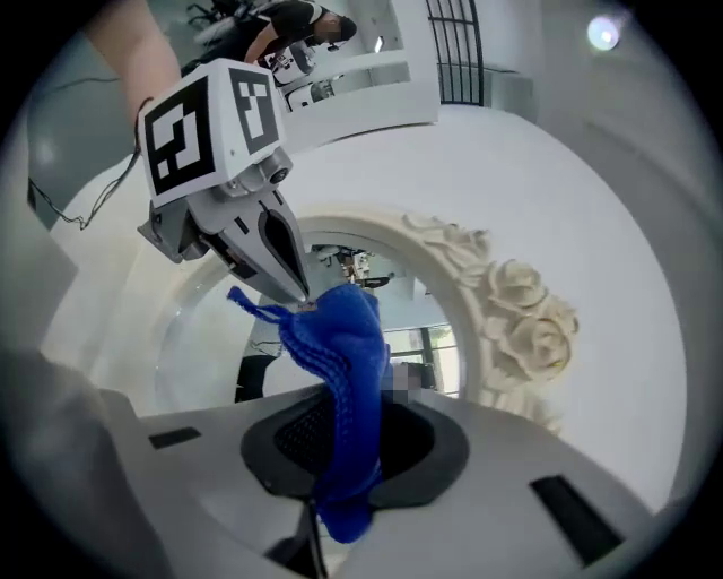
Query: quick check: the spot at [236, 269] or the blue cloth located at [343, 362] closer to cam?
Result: the blue cloth located at [343, 362]
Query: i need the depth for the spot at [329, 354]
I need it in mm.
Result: about 91 mm
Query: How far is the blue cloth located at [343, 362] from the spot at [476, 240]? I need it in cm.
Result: about 15.6 cm
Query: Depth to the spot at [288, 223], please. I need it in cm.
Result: about 15.1 cm
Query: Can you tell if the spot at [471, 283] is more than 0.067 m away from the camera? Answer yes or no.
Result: yes
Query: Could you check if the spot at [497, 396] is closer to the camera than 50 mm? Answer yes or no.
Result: no
